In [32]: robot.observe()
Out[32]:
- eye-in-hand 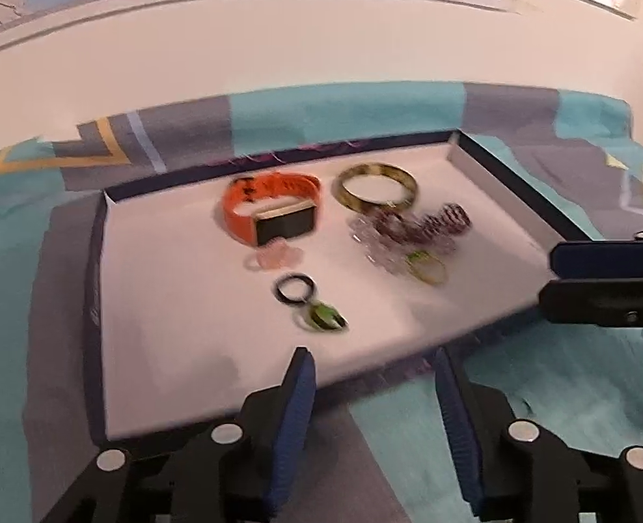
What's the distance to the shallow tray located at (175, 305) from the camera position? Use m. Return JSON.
{"answer_m": 0.215}

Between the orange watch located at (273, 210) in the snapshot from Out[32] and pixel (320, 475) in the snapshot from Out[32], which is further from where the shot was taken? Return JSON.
{"answer": "orange watch located at (273, 210) in the snapshot from Out[32]"}

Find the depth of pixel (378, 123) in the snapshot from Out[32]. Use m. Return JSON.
{"answer_m": 0.384}

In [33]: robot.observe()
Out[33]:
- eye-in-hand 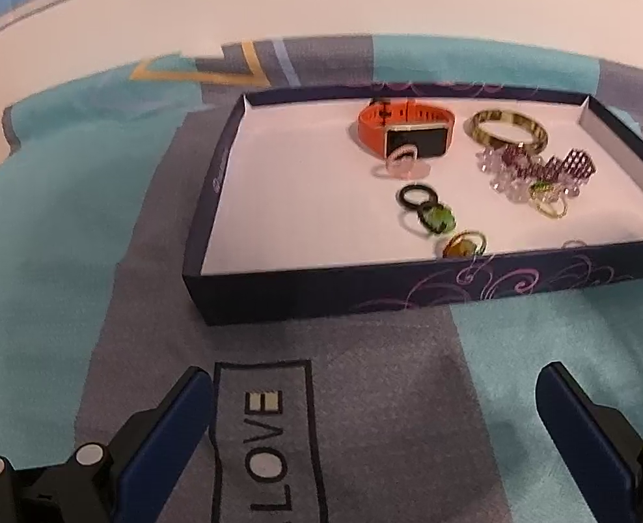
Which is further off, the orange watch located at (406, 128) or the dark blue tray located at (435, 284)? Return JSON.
{"answer": "orange watch"}

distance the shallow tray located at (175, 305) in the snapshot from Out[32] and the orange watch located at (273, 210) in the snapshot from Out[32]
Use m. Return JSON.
{"answer_m": 0.080}

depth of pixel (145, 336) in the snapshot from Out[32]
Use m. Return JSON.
{"answer_m": 0.198}

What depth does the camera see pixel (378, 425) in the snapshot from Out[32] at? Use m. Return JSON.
{"answer_m": 0.170}

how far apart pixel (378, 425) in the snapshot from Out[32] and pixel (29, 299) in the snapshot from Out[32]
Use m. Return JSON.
{"answer_m": 0.230}

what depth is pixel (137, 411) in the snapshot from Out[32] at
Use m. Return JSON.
{"answer_m": 0.166}

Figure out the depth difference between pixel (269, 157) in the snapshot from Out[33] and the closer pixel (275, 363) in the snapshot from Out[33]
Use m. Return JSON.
{"answer_m": 0.102}

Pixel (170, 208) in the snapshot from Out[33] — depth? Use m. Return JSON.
{"answer_m": 0.235}

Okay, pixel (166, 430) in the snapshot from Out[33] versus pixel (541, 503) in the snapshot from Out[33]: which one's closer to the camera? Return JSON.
{"answer": "pixel (166, 430) in the snapshot from Out[33]"}

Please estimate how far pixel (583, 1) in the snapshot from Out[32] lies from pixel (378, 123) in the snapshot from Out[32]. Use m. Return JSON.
{"answer_m": 0.349}

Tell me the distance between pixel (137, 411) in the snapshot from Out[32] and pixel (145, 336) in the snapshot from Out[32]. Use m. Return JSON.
{"answer_m": 0.044}

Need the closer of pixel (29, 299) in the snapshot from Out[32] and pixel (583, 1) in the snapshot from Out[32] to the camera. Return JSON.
{"answer": "pixel (29, 299) in the snapshot from Out[32]"}

